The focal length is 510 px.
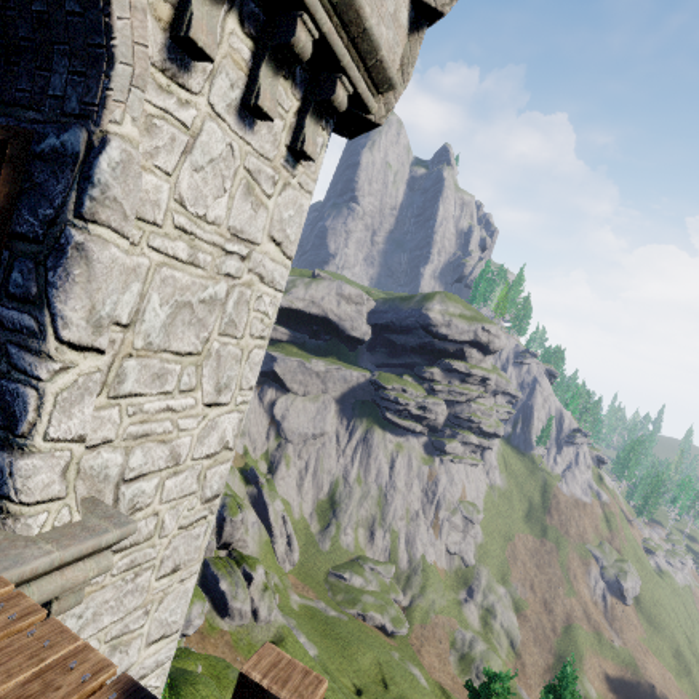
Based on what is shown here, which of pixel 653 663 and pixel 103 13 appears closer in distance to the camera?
pixel 103 13

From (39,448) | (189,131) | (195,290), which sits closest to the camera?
(39,448)

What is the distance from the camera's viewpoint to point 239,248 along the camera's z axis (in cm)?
507

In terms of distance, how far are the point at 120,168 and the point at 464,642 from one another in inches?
3162

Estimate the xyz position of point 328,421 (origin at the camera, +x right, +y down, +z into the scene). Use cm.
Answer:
(-378, 1116, 8015)

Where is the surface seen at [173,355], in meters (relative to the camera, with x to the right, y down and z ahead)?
(-1.66, 0.06, 4.61)

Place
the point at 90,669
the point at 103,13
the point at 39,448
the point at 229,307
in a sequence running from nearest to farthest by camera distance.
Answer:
the point at 90,669
the point at 103,13
the point at 39,448
the point at 229,307

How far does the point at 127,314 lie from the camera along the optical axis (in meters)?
3.89

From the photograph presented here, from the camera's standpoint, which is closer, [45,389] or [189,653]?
[45,389]

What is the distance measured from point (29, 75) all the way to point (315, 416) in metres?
77.0

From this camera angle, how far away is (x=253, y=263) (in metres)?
5.41

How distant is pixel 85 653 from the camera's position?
2565 mm

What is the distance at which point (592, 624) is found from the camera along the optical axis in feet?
272

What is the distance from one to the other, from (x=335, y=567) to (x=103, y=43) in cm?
7466

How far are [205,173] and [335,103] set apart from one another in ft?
6.06

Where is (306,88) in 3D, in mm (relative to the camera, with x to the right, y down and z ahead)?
(-484, -2745, 5307)

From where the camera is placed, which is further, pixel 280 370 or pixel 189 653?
pixel 280 370

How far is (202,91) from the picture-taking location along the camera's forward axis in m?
3.92

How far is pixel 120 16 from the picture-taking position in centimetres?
296

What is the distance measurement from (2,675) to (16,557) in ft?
3.13

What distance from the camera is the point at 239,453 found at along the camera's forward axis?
7047 centimetres

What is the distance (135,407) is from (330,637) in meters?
61.3

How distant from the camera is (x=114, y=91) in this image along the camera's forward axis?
10.1ft
